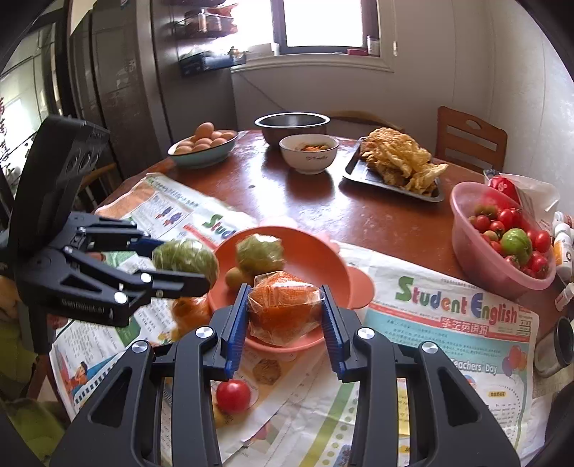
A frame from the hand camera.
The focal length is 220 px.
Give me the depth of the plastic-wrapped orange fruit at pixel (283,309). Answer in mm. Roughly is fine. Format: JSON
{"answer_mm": 98}
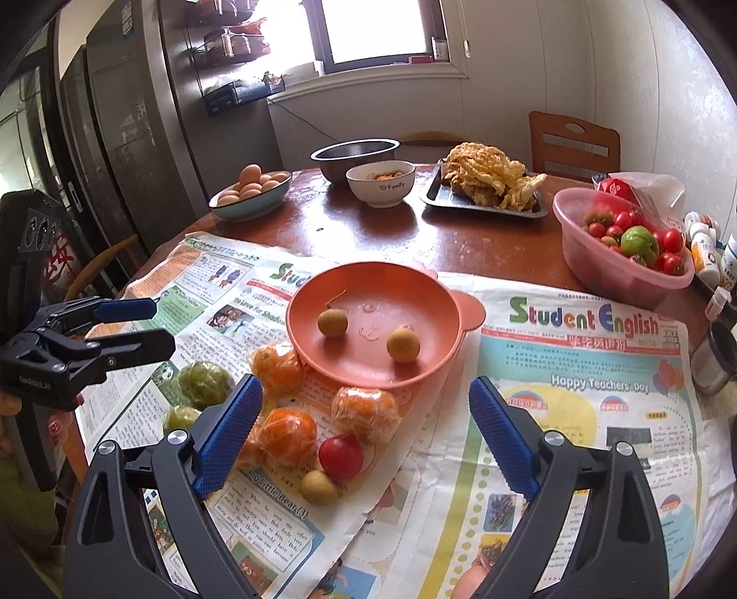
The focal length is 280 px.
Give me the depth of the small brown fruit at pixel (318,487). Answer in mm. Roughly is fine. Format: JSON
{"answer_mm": 141}
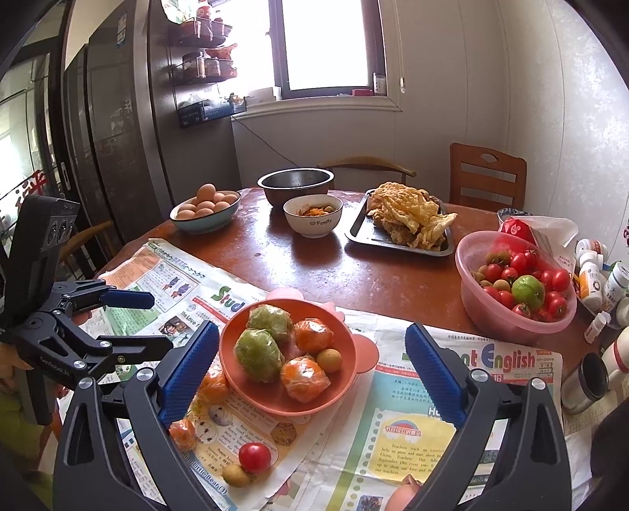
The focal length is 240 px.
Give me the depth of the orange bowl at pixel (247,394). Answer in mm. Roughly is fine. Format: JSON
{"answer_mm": 197}
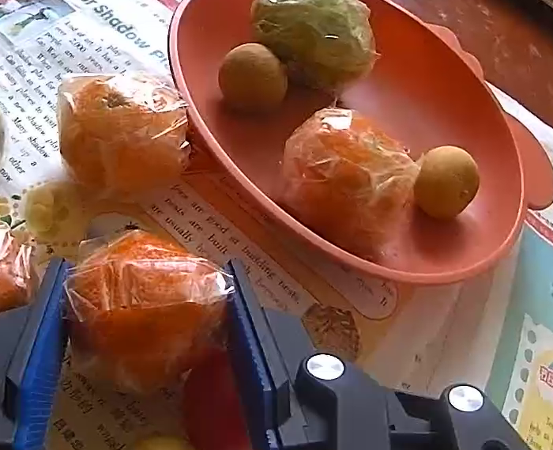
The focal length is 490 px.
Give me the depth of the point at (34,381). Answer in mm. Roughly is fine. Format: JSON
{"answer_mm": 74}
